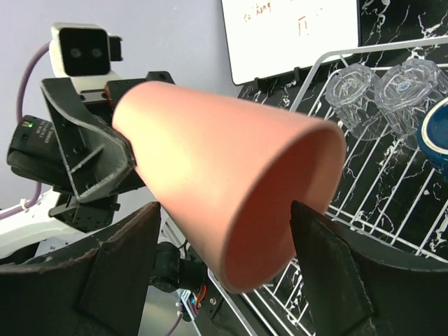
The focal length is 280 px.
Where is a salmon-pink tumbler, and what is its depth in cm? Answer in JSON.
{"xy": [226, 162], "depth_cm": 10.3}
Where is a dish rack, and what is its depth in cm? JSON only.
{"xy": [390, 199], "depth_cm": 37.7}
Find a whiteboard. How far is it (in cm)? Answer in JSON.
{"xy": [276, 36], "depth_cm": 64.4}
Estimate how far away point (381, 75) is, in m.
0.467
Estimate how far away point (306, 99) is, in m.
0.594
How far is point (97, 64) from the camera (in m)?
0.259
